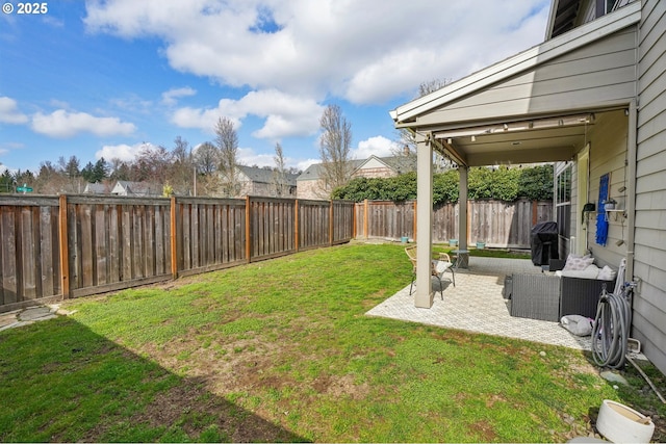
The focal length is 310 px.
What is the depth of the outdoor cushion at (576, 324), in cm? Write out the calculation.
Opposite edges: (560, 320), (592, 328)
Actual size ~ 39.0 cm
Size in the image = sqrt((592 - 560)**2 + (328 - 320)**2) = 33 px
Depth = focal length * actual size / size in the image = 310 * 39.0 / 33 = 366.4 cm
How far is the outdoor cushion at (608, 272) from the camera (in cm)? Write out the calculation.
Opposite edges: (598, 273), (616, 273)
Actual size ~ 21.7 cm
Size in the image = 616 - 598 = 18 px
Depth = focal length * actual size / size in the image = 310 * 21.7 / 18 = 373.7 cm
